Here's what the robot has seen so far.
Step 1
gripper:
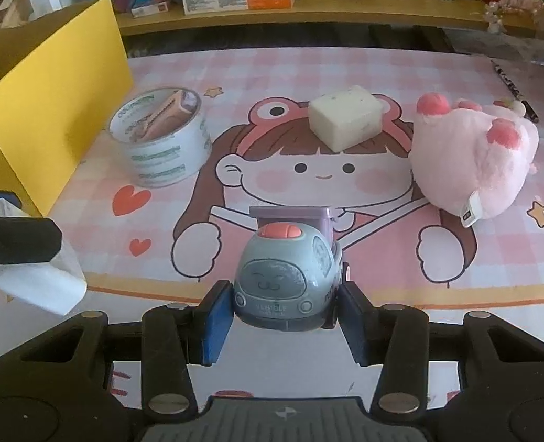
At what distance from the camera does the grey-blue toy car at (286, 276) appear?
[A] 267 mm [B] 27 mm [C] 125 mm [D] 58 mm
C
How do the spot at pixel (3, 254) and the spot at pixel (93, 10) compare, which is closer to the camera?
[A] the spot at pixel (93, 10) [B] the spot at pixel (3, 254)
B
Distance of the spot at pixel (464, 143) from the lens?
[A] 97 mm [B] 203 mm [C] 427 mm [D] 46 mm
B
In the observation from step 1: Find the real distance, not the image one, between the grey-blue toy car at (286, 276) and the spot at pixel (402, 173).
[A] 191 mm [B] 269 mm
A
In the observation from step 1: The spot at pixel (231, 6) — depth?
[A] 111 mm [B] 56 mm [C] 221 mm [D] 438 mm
D
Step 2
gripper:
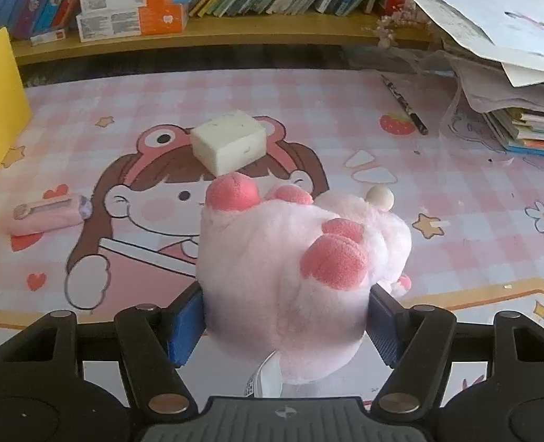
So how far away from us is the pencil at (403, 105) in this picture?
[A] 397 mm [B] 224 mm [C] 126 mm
A
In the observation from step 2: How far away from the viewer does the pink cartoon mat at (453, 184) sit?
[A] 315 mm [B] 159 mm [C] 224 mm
A
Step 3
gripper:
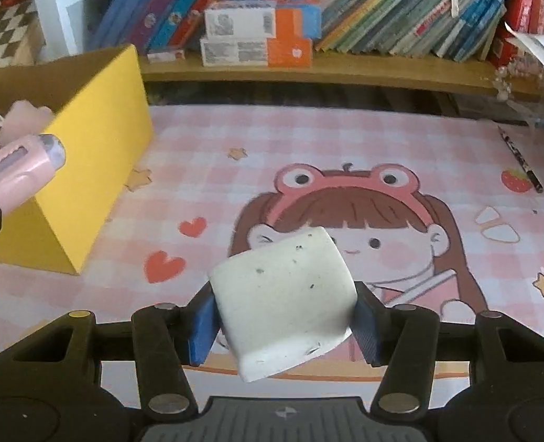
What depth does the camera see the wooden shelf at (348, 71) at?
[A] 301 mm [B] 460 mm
B
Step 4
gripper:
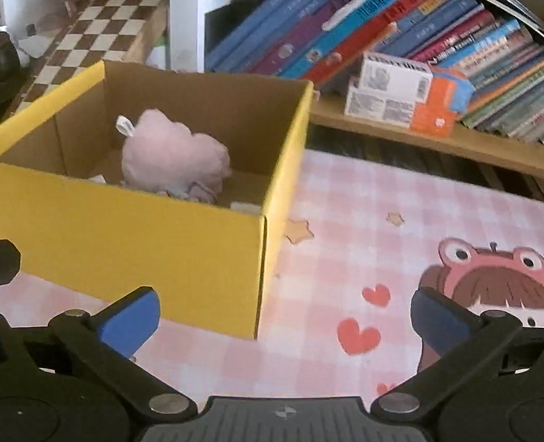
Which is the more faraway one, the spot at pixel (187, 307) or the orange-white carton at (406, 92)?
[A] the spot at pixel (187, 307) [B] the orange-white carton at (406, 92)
B
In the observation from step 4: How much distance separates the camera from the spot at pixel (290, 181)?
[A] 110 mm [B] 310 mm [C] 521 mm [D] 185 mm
B
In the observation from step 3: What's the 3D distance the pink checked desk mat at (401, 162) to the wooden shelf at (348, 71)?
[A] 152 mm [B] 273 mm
A
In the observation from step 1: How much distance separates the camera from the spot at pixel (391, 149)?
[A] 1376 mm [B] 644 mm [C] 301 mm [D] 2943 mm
C
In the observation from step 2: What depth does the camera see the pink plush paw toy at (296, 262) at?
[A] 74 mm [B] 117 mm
B
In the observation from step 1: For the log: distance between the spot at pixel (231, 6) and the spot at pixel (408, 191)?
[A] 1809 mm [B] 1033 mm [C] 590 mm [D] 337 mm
D
